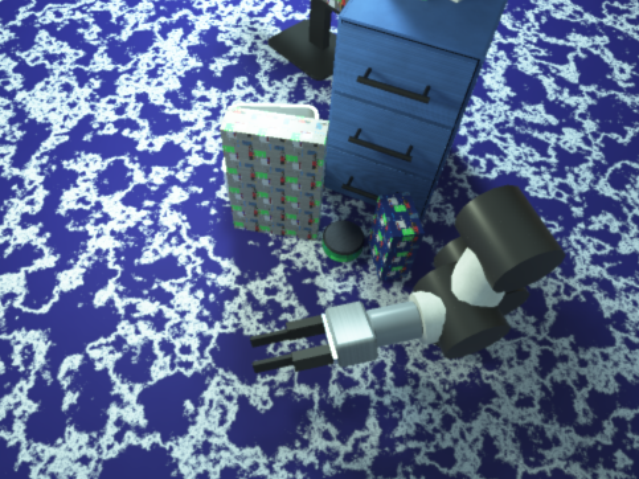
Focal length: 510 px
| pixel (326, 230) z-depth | 103.8 cm |
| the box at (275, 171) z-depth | 90.3 cm |
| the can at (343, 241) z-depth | 102.6 cm |
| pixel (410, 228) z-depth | 90.4 cm |
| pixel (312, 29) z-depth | 137.9 cm |
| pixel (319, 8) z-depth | 131.4 cm |
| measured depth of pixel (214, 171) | 115.6 cm |
